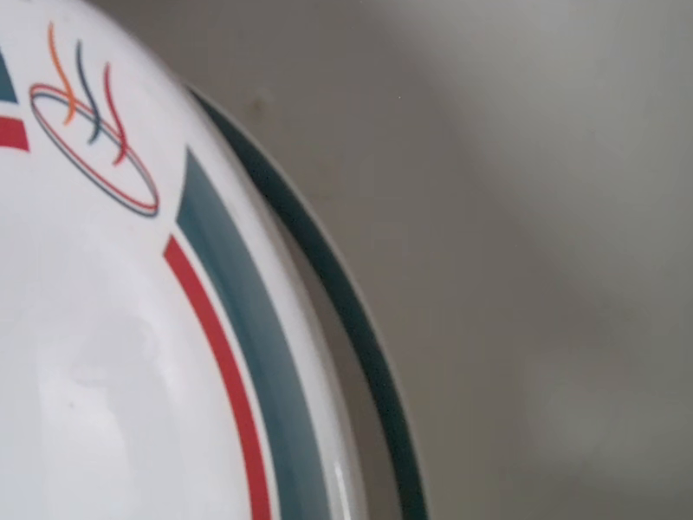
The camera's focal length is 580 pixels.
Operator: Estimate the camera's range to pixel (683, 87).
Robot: ~7.9 centimeters.
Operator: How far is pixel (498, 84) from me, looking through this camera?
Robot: ~8.7 centimeters.
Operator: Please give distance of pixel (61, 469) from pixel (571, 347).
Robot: ~10.1 centimeters.
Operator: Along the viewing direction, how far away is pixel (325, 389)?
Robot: ~7.4 centimeters.
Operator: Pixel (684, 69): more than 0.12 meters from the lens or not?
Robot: No.
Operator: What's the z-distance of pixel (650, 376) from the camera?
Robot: ~8.4 centimeters.
